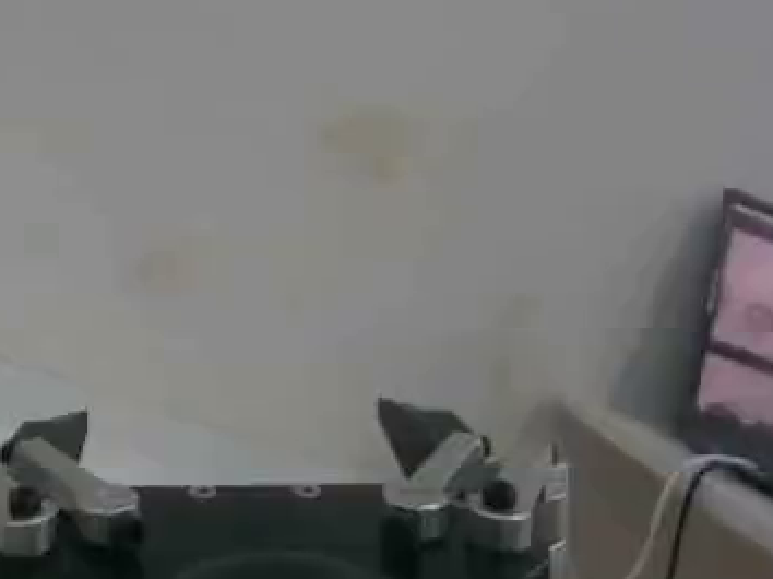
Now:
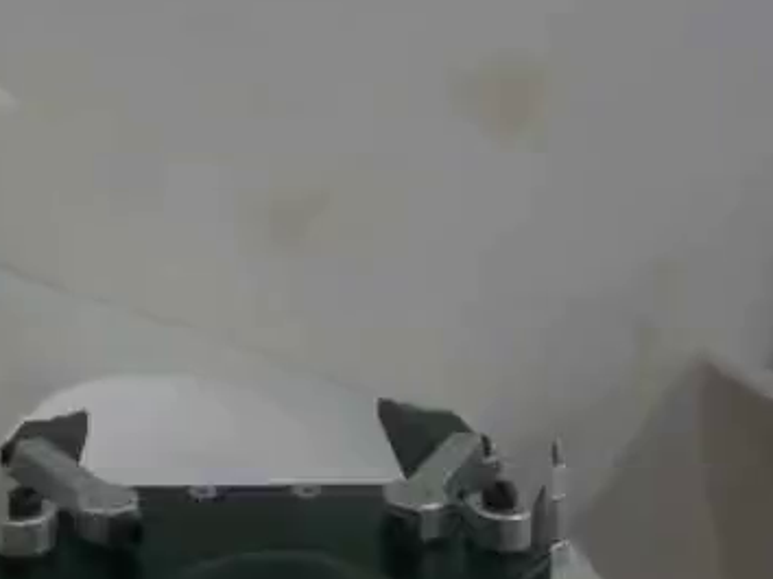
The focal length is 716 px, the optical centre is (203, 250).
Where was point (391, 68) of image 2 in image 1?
[258, 122]
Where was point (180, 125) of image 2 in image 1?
[50, 173]
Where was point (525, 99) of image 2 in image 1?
[384, 153]
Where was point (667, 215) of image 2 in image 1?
[516, 264]
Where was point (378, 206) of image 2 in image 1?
[247, 254]
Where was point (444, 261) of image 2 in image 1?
[311, 307]
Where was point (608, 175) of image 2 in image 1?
[462, 226]
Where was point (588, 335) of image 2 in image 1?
[448, 377]
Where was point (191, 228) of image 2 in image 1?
[61, 274]
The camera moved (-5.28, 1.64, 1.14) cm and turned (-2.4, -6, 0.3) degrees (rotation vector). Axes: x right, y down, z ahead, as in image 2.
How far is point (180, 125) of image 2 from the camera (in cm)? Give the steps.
Same point in image 1: (50, 173)
Lens distortion: small
Corrected for the turn = (50, 173) rotated by (2.4, 6, -0.3) degrees = (126, 145)
Parallax in x = 126 - 180 = -54 px
Pixels from centre = 126 - 203 = -77 px
Depth = (focal length × move right - pixels from centre × move ahead) / parallax = (716 × (-5.28) - (-77) × 1.14) / (-54) = (-3780.48 - (-87.78)) / (-54) = -3692.7 / (-54) = 68.4 cm
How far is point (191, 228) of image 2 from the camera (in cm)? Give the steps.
Same point in image 1: (61, 274)
Lens distortion: small
Corrected for the turn = (61, 274) rotated by (2.4, 6, -0.3) degrees = (138, 244)
Parallax in x = 138 - 191 = -53 px
Pixels from centre = 138 - 203 = -65 px
Depth = (focal length × move right - pixels from centre × move ahead) / parallax = (716 × (-5.28) - (-65) × 1.14) / (-53) = (-3780.48 - (-74.1)) / (-53) = -3706.38 / (-53) = 69.9 cm
